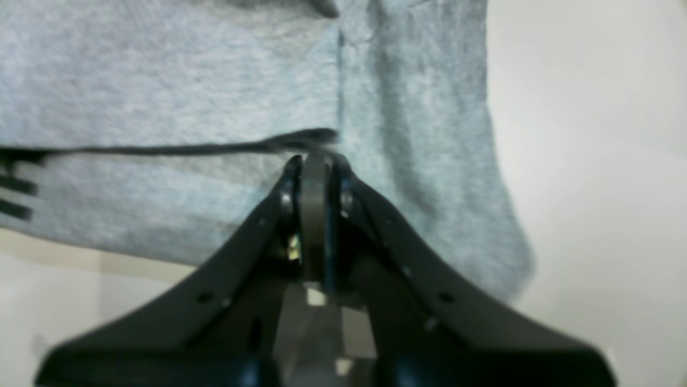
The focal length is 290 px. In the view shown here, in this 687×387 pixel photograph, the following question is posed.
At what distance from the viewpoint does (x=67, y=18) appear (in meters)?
0.120

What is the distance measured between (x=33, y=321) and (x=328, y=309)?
0.448ft

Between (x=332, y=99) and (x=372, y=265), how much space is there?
0.221 feet

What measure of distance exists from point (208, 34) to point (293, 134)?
0.056m

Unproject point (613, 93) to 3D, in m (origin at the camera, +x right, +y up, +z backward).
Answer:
(0.109, 0.041, -0.118)

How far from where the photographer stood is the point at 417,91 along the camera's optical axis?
11.9 cm

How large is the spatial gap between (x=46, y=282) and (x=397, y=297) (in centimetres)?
16.3

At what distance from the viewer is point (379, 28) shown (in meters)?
0.124

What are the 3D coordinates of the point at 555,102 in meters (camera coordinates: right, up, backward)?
(0.086, 0.037, -0.119)

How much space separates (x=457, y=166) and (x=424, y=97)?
0.102 ft

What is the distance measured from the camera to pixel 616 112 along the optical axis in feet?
0.387

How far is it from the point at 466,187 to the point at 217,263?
0.091 m

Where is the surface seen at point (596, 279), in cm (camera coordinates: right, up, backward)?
(10.2, -3.5, -11.8)

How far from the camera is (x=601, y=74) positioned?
0.389 feet

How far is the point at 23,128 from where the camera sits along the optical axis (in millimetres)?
115

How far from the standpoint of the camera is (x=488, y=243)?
112 mm

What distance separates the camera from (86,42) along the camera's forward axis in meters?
0.119

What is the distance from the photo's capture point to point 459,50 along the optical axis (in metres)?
0.122
